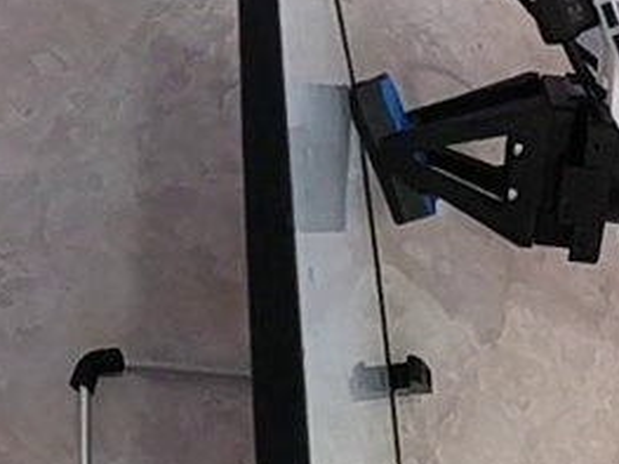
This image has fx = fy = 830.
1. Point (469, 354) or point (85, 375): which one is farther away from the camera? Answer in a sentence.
In this photo, of point (469, 354) and point (85, 375), the more distant one is point (469, 354).
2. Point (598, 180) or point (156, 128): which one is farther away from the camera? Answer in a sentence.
In this photo, of point (598, 180) and point (156, 128), the more distant one is point (156, 128).
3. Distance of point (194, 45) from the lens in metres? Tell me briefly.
The camera depth at point (194, 45) is 0.46 m.
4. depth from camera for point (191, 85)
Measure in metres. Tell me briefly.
In camera coordinates, point (191, 85) has a depth of 0.44 m.
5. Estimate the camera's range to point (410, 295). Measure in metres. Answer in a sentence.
From the viewpoint of this photo, point (410, 295) is 0.45 m away.
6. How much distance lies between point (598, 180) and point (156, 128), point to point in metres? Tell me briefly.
Between point (598, 180) and point (156, 128), the distance is 0.22 m.
